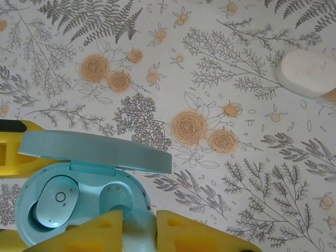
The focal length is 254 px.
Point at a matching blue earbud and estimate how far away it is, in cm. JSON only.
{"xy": [139, 231], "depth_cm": 8.7}
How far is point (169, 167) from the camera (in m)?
0.102
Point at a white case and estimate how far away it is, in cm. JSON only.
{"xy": [309, 74], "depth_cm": 26.2}
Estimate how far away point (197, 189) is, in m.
0.286
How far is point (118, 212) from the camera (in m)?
0.088
